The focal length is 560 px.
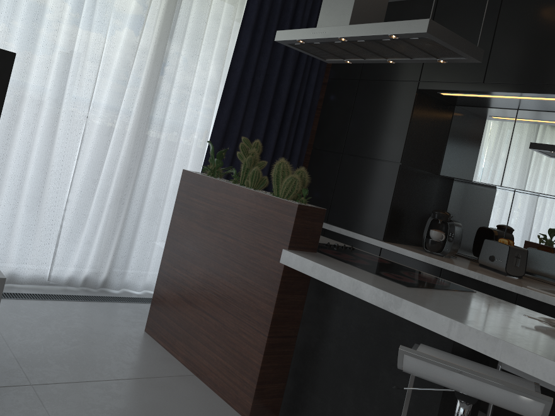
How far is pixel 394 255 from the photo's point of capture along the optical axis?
3900 mm

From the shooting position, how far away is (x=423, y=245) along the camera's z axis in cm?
397

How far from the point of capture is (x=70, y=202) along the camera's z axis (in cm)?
360

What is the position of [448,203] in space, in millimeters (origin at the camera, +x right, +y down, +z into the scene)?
(1331, -39, 4392)

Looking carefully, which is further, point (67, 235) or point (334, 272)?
point (67, 235)

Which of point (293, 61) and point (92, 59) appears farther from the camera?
point (293, 61)

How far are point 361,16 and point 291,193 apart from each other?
1049 mm

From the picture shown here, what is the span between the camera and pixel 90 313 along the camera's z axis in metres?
3.36

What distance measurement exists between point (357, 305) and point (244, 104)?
7.36 ft

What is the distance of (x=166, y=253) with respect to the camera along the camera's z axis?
323 cm

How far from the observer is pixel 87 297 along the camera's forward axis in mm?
3632

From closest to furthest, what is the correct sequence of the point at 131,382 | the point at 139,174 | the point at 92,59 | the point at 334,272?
the point at 334,272
the point at 131,382
the point at 92,59
the point at 139,174

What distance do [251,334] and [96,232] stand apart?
5.39ft

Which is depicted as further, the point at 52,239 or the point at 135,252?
the point at 135,252

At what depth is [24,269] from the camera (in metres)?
3.49

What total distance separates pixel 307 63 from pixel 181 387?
2821 millimetres

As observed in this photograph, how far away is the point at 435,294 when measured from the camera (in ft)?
7.27

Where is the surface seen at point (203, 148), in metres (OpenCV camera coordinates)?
(-0.55, -0.44, 4.08)

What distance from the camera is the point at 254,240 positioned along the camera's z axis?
8.65 ft

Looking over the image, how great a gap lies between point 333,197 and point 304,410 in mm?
2134

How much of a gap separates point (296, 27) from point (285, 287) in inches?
102

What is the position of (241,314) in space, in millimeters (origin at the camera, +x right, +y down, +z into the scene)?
(-167, 492, 2638)

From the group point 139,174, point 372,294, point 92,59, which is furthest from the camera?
point 139,174
